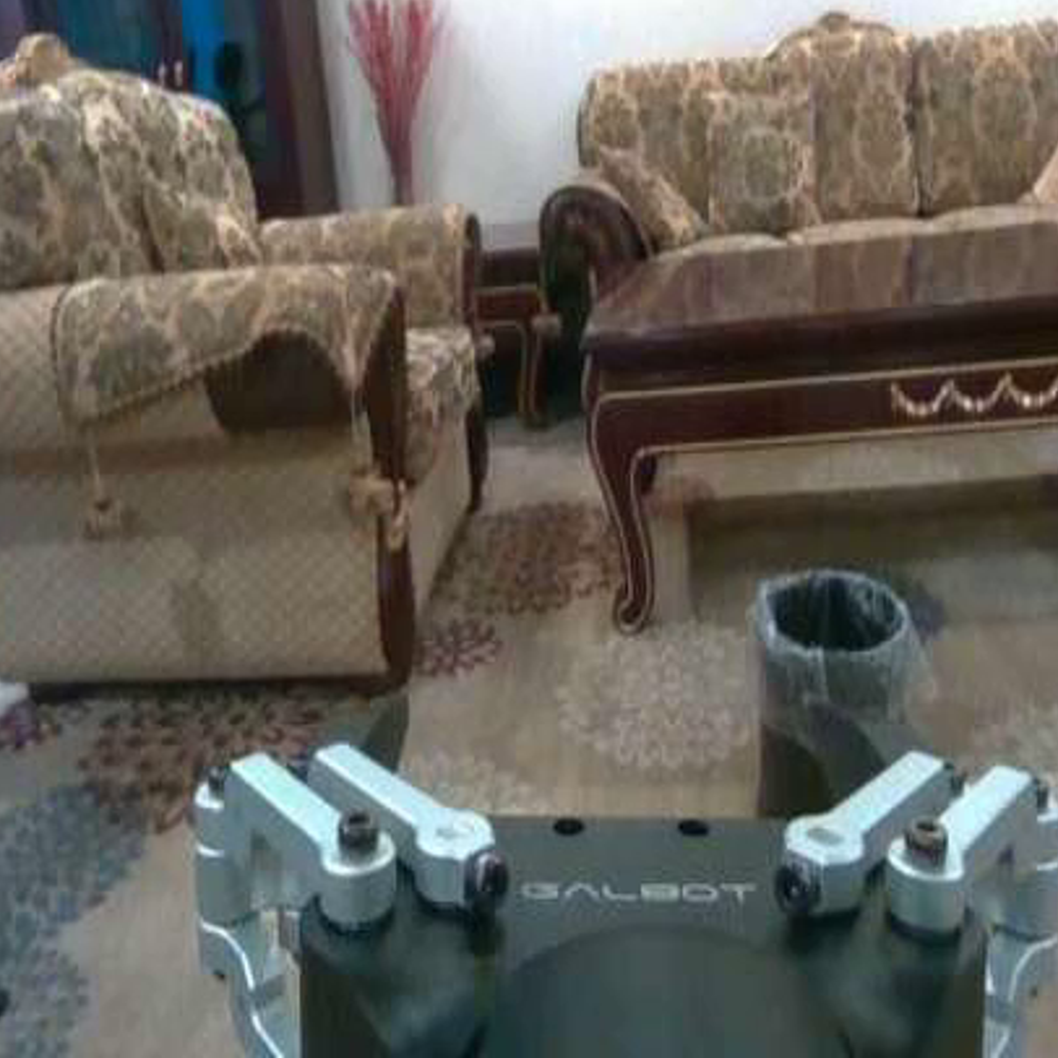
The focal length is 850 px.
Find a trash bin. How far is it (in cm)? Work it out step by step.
Location: (866, 660)
Endpoints: (762, 695), (913, 689)
Size in the image = √((913 - 762)² + (695 - 689)²) = 151 px
Physical size ≈ 20.9 cm
Depth = focal length · physical size / size in the image = 850 · 20.9 / 151 = 117.6 cm
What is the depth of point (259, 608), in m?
1.670
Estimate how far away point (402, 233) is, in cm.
234.8
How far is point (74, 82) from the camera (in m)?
1.838
